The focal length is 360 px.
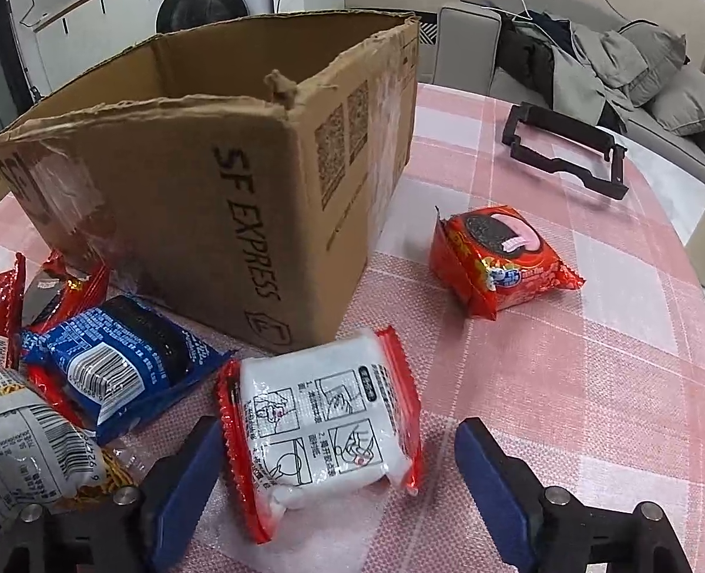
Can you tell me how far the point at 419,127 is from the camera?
0.335m

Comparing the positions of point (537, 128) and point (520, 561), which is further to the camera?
point (537, 128)

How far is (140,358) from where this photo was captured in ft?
0.412

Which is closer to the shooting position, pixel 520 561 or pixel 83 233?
pixel 520 561

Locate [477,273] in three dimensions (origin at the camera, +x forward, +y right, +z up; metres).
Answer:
(0.160, 0.058, 0.007)

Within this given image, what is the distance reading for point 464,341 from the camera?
17.2 cm

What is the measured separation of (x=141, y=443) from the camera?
13.2 cm

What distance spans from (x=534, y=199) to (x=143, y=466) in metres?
0.316

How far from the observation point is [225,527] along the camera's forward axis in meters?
0.112

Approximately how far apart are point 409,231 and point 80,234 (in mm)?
193

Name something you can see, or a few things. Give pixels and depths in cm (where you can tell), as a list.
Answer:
- pink checked tablecloth (587,372): 16.1 cm
- red cookie packet (499,260): 16.1 cm
- blue packet (123,360): 12.1 cm
- white noodle bag (0,460)

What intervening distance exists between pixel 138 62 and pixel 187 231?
24.8 cm

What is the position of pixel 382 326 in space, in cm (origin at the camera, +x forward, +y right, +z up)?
(17.6, 1.5, -2.0)

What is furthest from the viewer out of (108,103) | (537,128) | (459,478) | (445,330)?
(537,128)

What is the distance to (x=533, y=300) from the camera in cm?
19.1

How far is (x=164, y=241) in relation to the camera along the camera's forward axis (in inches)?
4.77

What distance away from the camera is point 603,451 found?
0.434 feet

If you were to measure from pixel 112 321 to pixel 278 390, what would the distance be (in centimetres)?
8.8
